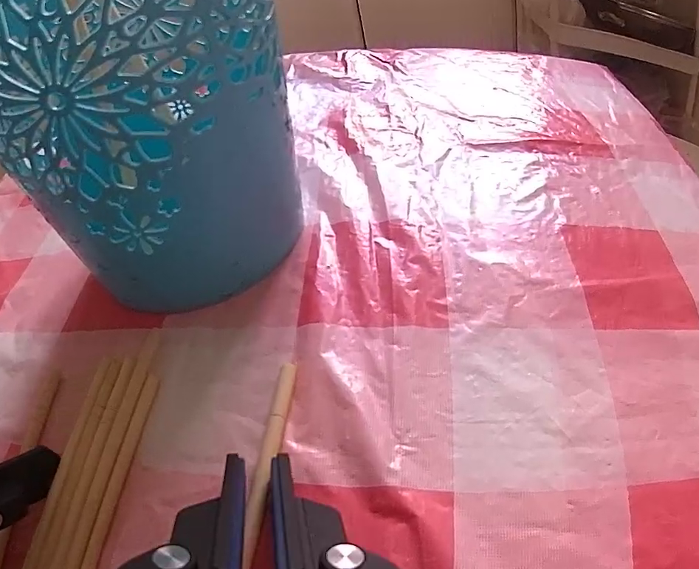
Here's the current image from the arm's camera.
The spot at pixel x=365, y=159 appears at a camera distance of 9 in.
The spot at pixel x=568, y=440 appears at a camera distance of 5 in.
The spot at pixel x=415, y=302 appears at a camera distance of 6 in.
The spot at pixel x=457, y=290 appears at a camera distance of 7 in.
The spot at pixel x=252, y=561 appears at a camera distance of 4 in.
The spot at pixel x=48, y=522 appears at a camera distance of 4 in.
